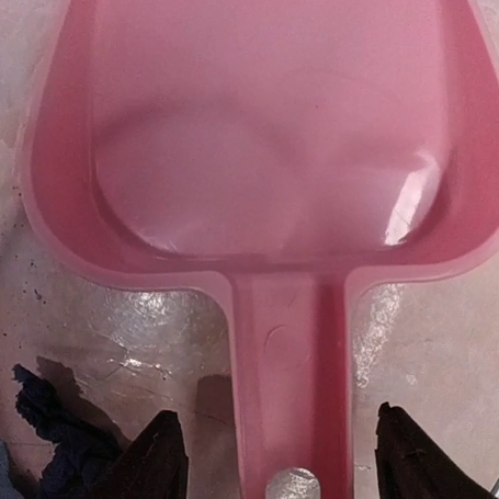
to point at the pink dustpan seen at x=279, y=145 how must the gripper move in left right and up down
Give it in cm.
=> left: 0.0cm, up: 6.1cm
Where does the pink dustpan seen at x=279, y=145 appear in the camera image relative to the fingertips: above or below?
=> above
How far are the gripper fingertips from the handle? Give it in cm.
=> 2.5cm
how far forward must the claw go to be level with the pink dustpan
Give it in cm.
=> 5.6cm
